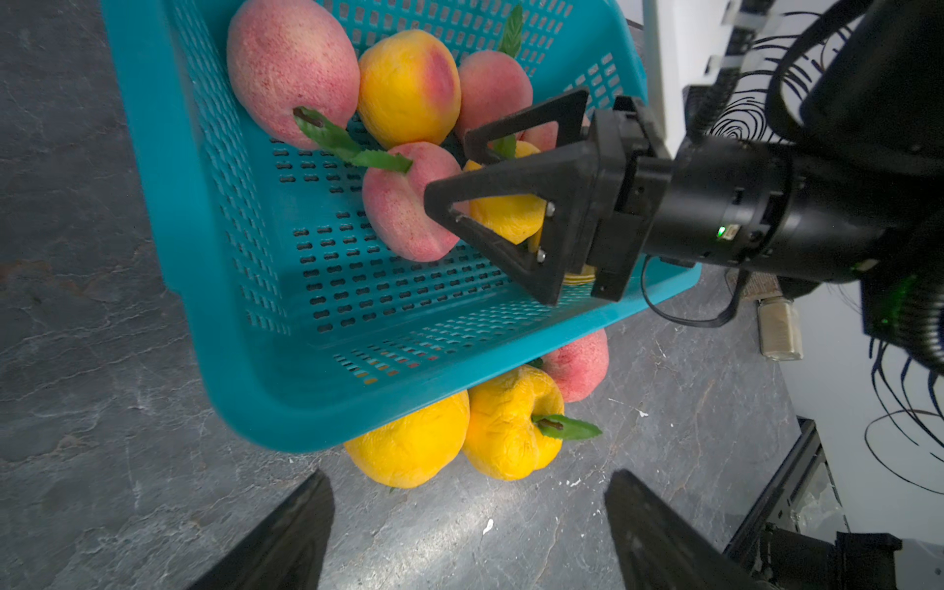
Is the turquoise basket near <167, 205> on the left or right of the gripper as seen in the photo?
Left
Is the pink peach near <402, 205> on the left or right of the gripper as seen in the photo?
Left
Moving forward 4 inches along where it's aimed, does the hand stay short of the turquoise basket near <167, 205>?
No
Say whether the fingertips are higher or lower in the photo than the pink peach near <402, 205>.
Lower
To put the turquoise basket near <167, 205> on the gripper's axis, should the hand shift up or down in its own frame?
Up
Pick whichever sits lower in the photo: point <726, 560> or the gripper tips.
Point <726, 560>
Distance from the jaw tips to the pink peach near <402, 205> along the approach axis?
About 5.4 inches
